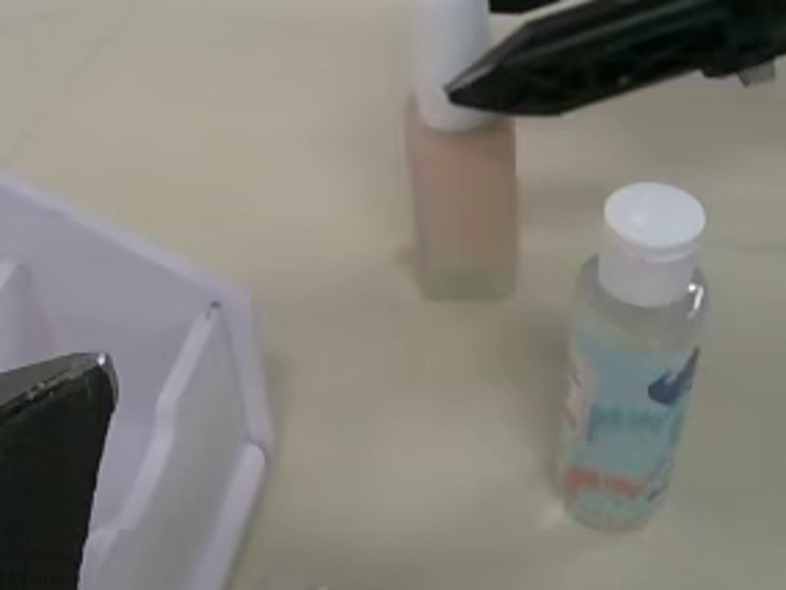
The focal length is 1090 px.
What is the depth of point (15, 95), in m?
0.49
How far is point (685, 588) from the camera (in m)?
0.29
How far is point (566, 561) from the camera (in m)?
0.30
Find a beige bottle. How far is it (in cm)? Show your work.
Position in the image: (459, 150)
Opposite edges: (405, 136), (512, 129)
Size in the image = sqrt((512 - 405)^2 + (136 - 129)^2) = 107 px
Real size: about 3.4 cm
Distance = focal length * real size / size in the image = 1090 * 3.4 / 107 = 34.6 cm
